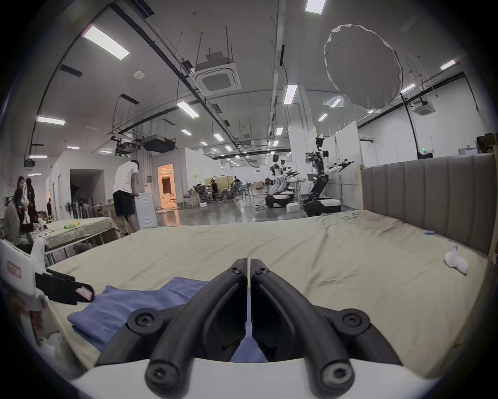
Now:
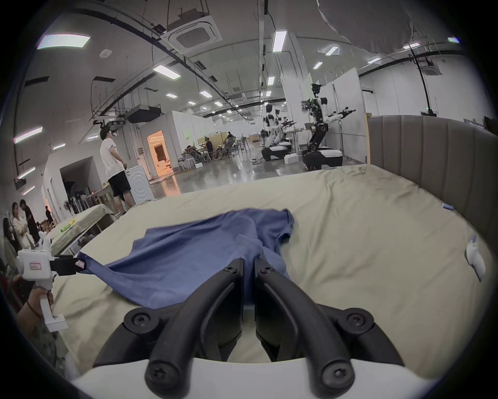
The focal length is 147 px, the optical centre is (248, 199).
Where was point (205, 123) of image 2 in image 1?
[213, 165]
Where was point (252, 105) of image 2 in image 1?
[259, 153]
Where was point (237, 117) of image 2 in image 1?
[244, 163]
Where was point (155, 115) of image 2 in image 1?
[169, 148]
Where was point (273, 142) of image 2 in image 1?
[277, 191]
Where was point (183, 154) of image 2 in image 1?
[189, 191]
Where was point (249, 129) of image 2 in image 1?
[254, 176]
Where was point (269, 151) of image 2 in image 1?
[272, 199]
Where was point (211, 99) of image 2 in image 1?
[222, 143]
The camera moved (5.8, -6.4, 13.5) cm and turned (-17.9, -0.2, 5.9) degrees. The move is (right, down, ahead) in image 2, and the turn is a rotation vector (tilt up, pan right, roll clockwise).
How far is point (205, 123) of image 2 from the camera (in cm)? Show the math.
In image 1: (213, 165)
Lens distortion: too large to triangulate
Depth ≈ 789.5 cm
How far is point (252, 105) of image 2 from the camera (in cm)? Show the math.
In image 1: (259, 153)
Lens distortion: too large to triangulate
Depth ≈ 687.8 cm
